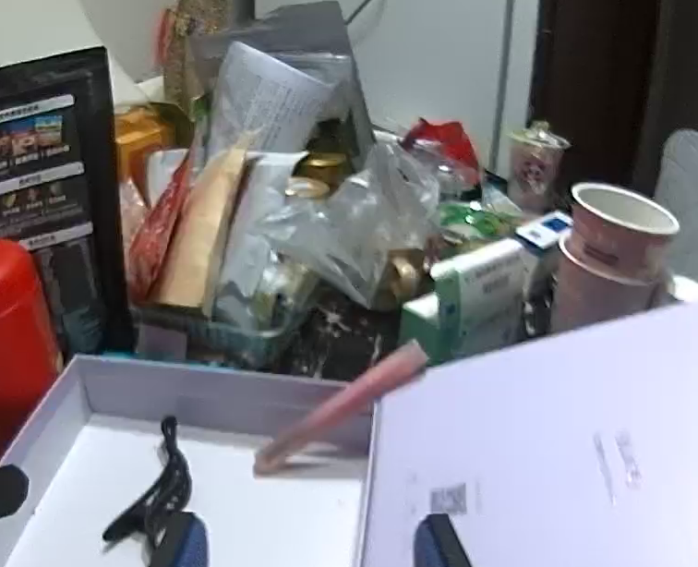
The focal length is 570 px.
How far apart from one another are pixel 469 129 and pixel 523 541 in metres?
0.893

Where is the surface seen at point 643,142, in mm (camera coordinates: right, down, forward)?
(1959, -1002, 3367)

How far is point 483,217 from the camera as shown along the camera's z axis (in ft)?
1.916

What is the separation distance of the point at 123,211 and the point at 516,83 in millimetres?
728

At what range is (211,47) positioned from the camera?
24.26 inches

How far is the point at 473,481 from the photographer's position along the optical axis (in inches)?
10.21

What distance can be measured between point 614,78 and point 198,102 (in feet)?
11.486

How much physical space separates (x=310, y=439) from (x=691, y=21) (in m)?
3.393

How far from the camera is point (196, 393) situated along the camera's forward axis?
0.379m

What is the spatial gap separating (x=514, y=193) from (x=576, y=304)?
1.391 feet

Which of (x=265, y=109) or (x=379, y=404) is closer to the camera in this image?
(x=379, y=404)

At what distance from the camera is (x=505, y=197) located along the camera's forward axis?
812 mm

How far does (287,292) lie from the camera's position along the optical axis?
45.9 cm

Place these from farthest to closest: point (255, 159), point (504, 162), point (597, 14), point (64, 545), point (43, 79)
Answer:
point (597, 14) > point (504, 162) > point (255, 159) > point (43, 79) > point (64, 545)

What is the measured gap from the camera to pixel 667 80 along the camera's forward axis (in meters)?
2.981

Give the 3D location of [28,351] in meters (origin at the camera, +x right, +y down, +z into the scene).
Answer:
(-0.208, 0.038, 0.325)

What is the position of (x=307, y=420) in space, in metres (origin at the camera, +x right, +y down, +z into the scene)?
(-0.026, 0.088, 0.356)

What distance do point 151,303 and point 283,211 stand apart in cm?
13.8

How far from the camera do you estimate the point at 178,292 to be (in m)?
0.436

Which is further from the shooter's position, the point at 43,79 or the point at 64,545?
the point at 43,79

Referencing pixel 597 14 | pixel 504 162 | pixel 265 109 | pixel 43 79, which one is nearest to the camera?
pixel 43 79

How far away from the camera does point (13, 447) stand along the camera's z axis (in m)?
0.294
